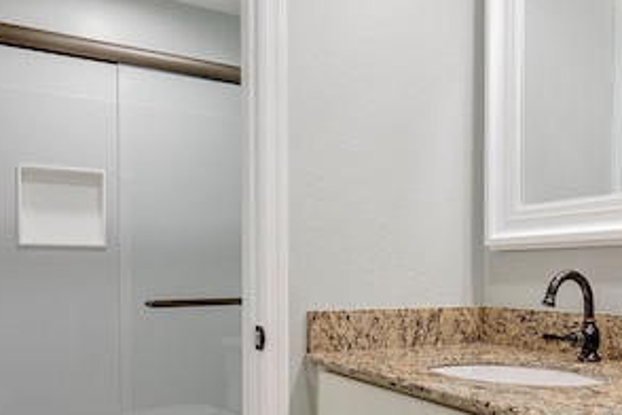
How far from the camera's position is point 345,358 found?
135cm

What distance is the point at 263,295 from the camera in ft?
4.57

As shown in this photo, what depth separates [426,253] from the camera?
160 cm

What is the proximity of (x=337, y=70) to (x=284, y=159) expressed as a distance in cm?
27

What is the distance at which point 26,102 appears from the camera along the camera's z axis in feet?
9.16

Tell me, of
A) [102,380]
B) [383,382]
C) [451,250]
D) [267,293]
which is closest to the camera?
[383,382]

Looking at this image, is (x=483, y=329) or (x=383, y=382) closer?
(x=383, y=382)

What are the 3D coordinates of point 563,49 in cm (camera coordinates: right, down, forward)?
(65, -39, 154)

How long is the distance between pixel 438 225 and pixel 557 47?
54 centimetres

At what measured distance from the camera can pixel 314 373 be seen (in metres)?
1.42

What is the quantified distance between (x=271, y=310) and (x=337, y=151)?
0.42 metres

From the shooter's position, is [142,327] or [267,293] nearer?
[267,293]

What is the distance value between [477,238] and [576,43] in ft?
1.83

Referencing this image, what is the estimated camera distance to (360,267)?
59.3 inches

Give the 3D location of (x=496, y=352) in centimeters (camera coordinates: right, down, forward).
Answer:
(46, 36, 144)

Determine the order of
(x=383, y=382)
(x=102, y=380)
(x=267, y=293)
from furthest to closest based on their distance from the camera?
(x=102, y=380) > (x=267, y=293) > (x=383, y=382)

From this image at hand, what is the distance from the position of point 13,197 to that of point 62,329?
60 cm

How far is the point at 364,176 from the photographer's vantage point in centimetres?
154

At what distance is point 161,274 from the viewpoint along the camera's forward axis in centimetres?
283

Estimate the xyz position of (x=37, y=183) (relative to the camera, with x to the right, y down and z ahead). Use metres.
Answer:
(-1.17, -0.09, 2.82)

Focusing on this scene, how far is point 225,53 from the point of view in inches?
125

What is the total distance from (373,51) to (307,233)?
19.7 inches
